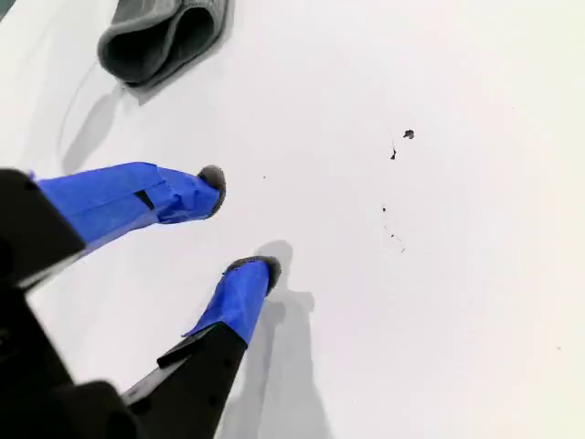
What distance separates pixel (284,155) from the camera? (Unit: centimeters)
14.8 cm
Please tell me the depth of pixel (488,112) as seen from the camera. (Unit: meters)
0.117 m
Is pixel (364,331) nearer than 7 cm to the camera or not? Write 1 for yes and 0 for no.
0
